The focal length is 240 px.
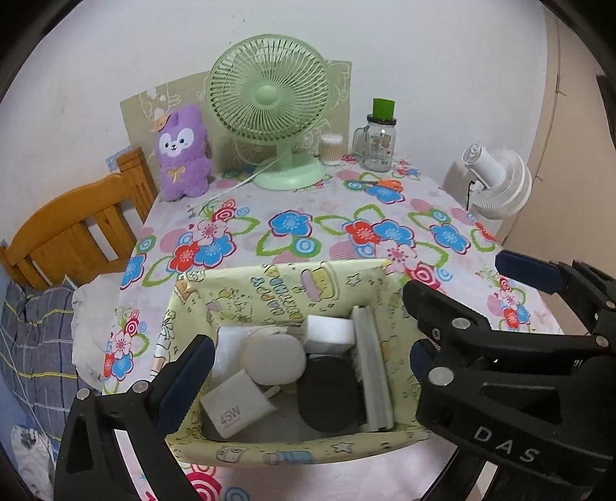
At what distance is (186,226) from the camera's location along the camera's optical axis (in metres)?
0.411

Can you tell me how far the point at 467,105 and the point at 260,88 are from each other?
0.752 meters

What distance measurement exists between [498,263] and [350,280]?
128mm

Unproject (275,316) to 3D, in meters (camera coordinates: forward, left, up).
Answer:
(0.239, 0.036, -0.048)

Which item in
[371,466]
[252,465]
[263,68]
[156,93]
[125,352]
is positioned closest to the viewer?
[252,465]

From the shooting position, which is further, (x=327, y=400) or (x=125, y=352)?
(x=125, y=352)

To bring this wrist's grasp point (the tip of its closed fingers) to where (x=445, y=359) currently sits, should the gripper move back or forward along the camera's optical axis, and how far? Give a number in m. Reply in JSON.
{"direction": "back", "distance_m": 0.068}

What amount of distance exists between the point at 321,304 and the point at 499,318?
26.8cm

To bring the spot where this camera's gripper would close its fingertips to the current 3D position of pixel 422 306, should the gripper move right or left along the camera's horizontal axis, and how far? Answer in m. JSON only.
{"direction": "right", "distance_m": 0.050}

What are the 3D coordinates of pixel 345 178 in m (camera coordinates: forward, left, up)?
(0.517, -0.082, 0.211)

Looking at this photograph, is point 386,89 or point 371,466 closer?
point 371,466

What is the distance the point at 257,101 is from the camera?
0.302 meters

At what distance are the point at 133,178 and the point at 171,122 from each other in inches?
6.94

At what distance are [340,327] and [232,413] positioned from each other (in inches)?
4.95

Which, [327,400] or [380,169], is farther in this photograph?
[380,169]

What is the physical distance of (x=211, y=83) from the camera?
0.922 ft

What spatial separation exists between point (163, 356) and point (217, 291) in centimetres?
8.3

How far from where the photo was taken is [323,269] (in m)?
0.202

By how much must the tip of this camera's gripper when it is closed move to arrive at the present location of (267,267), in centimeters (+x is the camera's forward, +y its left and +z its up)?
(6.9, 3.6, 3.7)

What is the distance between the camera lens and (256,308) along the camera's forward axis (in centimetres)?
22.8

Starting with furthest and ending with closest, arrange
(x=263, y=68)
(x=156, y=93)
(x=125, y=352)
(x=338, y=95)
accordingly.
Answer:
1. (x=338, y=95)
2. (x=156, y=93)
3. (x=263, y=68)
4. (x=125, y=352)

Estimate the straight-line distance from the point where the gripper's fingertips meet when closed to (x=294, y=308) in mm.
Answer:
103

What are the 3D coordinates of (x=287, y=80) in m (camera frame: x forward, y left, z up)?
(0.283, 0.037, 0.296)

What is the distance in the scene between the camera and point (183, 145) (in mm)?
412

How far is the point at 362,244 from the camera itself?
14.16 inches

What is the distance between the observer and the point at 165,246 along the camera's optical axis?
0.375m

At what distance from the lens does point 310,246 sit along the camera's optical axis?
35.8 centimetres
